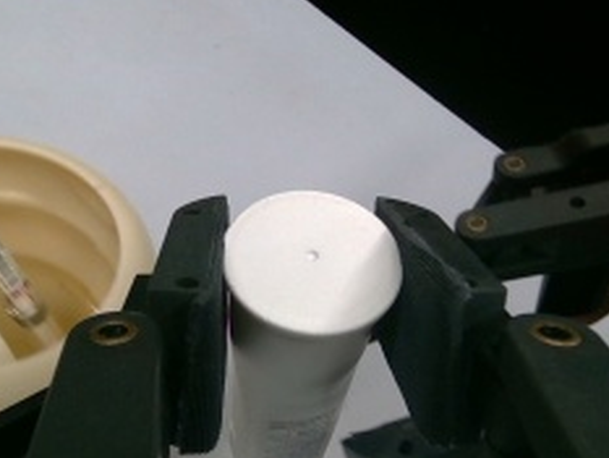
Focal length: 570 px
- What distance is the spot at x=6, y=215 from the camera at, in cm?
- It's about 19.4 cm away.
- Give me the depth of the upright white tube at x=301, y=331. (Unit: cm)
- 8.9 cm from the camera.
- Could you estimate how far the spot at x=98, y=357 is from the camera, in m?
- The depth is 0.066 m.
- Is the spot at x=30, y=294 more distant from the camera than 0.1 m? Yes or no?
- yes
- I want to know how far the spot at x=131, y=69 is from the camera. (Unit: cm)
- Somewhere near 36.6 cm.
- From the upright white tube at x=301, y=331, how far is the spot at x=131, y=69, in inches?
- About 12.7 in.
